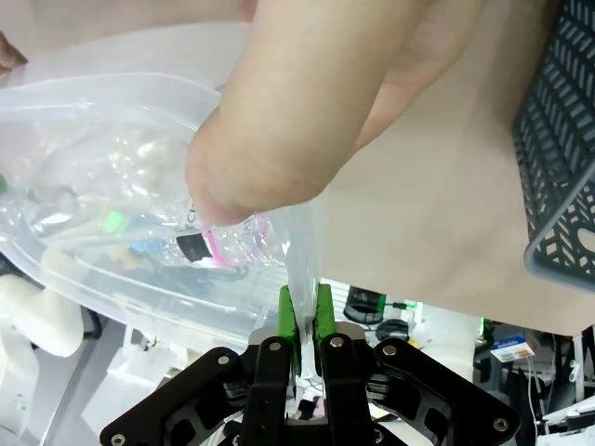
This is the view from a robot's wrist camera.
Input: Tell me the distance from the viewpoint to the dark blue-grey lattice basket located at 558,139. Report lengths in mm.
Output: 147 mm
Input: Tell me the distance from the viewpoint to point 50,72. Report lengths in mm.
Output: 303 mm
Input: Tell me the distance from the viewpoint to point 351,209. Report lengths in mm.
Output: 354 mm
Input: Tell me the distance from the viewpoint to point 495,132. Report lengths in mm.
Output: 236 mm
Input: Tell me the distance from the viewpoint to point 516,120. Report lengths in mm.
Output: 217 mm
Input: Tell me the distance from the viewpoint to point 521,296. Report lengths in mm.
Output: 383 mm
